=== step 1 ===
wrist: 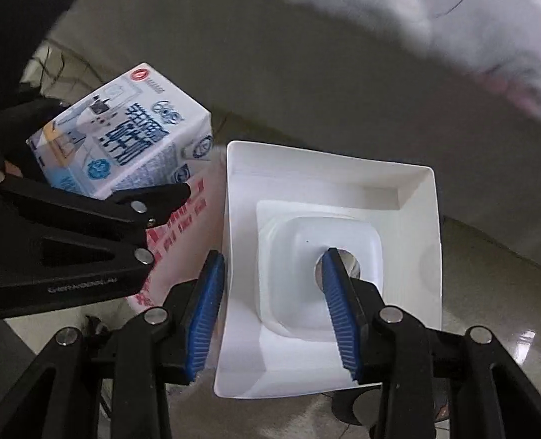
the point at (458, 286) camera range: 0.510 metres.
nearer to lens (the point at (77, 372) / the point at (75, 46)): The point at (77, 372).
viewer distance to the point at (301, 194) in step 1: 0.149 metres.
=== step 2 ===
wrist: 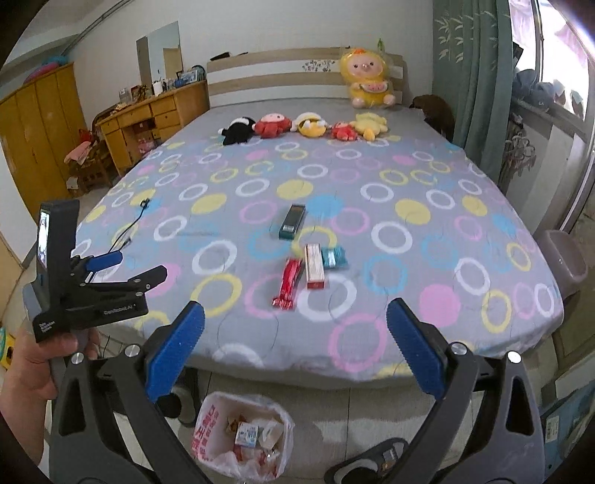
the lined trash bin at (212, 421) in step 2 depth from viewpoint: 0.446 metres.
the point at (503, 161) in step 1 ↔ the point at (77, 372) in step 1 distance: 0.286 metres.
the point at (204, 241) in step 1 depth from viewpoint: 0.478 metres.
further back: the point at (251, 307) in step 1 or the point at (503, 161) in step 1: The point at (503, 161) in step 1.
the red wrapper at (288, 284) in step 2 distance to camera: 0.414 metres.
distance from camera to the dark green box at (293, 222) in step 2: 0.546 metres.
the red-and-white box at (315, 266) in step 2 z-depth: 0.436 metres.
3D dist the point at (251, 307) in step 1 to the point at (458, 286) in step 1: 0.541 metres.
